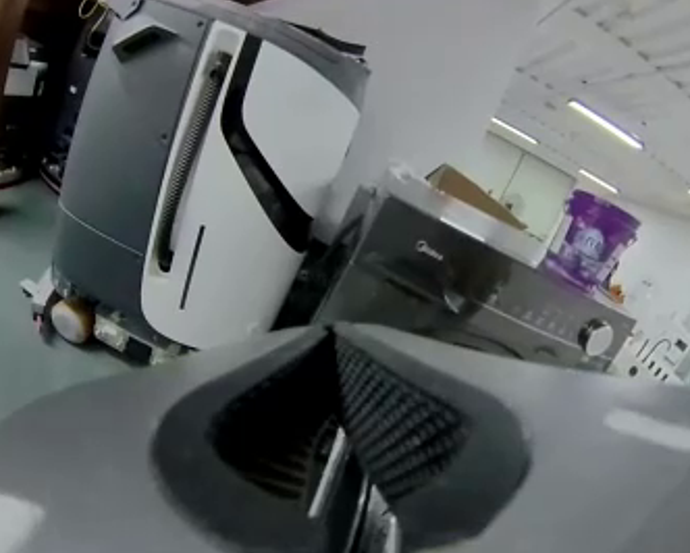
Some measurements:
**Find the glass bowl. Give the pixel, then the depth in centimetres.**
I can't find the glass bowl in this picture.

**Measure how far point (x=406, y=140) and point (x=522, y=321) are from each other. Measure in centimetres.**
147cm.

